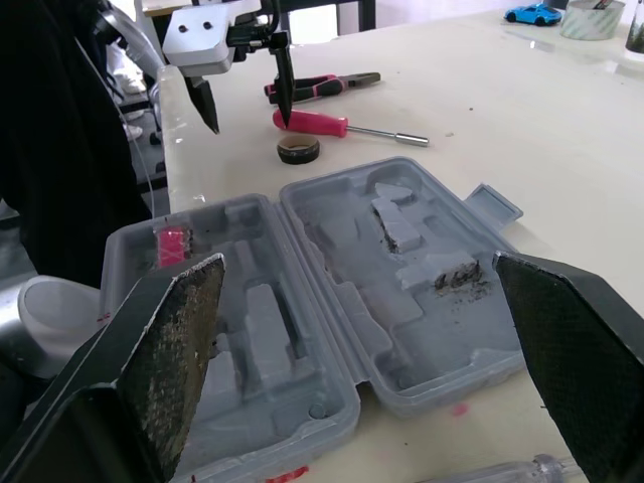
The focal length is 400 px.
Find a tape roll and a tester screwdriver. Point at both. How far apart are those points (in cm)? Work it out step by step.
Tape roll: pixel (298, 148), depth ≈ 39.5 cm
Tester screwdriver: pixel (312, 123), depth ≈ 43.1 cm
Offset in the image plane ≈ 3.8 cm
Depth offset = 43.1 − 39.5 = 3.6 cm
Total distance = √(offset in the image plane² + depth offset²) = √(3.8² + 3.6²) = 5.2 cm
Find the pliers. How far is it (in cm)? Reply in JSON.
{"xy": [329, 85], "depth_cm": 50.9}
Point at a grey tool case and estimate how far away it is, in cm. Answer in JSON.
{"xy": [360, 279], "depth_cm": 26.1}
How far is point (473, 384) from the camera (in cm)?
19.2
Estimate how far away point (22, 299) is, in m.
0.326
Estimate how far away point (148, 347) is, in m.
0.060
